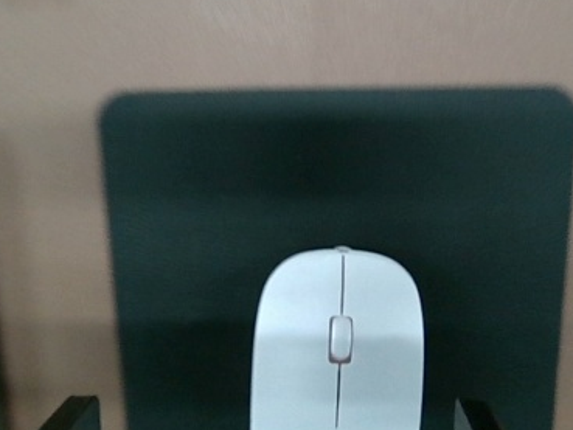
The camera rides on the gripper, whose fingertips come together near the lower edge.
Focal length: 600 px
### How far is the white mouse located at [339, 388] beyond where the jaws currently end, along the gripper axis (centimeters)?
4.8

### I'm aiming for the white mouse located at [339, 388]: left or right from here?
right

